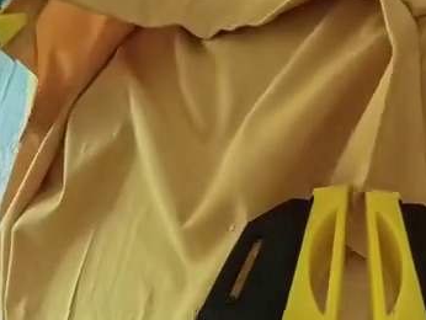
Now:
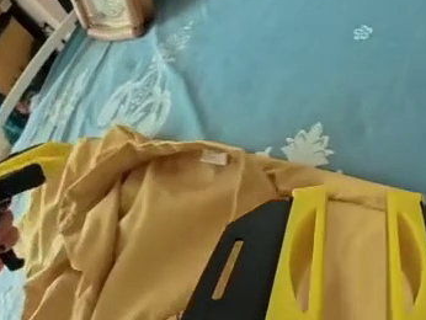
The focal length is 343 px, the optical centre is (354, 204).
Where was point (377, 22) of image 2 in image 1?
out of view
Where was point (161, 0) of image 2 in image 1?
out of view
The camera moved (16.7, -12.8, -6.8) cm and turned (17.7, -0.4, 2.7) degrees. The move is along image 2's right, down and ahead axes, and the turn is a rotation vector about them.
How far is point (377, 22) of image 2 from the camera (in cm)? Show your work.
Same point in image 1: out of view, so can't triangulate
Estimated depth ≈ 41.5 cm
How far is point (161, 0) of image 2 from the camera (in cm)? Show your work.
Same point in image 1: out of view, so can't triangulate
Estimated depth ≈ 70.6 cm
